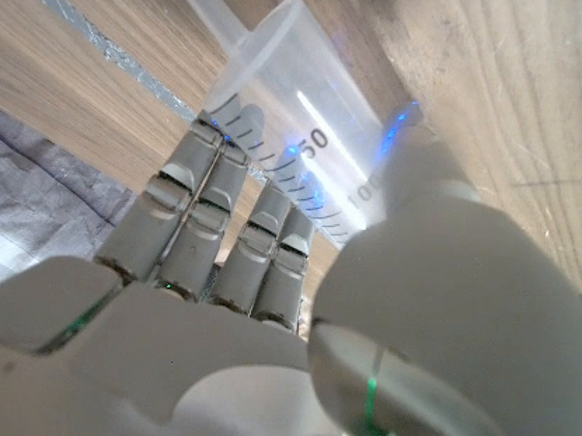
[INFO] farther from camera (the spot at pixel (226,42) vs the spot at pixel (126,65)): The spot at pixel (126,65).
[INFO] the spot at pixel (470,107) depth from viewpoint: 17.7 cm.
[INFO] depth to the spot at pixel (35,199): 36.1 cm.
